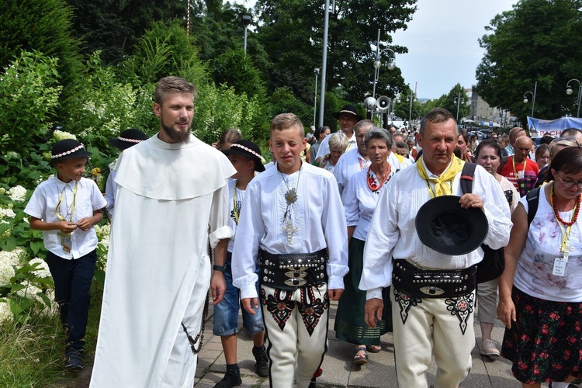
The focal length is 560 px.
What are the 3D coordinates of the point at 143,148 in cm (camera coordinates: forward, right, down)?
(354, -93, -28)

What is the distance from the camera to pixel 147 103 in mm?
11047

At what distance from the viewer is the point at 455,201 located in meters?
3.32

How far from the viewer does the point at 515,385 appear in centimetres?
479

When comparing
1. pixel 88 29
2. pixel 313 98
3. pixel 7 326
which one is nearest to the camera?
pixel 7 326

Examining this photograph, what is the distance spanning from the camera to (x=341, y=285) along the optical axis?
372cm

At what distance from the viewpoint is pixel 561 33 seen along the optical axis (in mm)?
54562

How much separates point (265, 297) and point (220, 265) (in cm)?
39

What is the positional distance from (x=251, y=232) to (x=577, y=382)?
8.58 ft

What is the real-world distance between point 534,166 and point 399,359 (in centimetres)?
495

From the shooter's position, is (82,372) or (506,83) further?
(506,83)

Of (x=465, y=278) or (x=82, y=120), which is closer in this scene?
(x=465, y=278)

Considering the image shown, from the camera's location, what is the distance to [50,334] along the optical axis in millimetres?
4711

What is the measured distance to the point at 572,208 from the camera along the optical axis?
3.74 meters

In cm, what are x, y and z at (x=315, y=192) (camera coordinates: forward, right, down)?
(386, 17, -1)

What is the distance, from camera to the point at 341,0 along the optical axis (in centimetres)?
4331

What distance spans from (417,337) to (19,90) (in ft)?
20.5

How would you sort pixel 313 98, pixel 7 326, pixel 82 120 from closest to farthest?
pixel 7 326
pixel 82 120
pixel 313 98

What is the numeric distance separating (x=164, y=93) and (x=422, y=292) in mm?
1962

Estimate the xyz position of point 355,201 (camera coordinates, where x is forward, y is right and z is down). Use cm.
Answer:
(537, 61, 7)

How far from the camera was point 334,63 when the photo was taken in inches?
1672

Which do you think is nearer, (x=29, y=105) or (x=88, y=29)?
(x=29, y=105)

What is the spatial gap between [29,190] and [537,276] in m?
5.97
